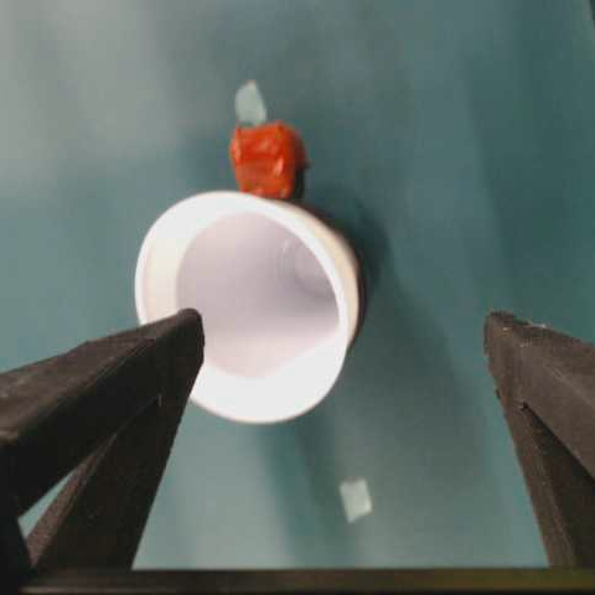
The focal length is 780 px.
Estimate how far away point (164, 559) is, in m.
0.37
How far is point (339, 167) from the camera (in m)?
0.34
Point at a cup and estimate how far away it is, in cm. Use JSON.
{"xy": [268, 273], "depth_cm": 32.3}
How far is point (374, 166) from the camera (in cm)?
33.8
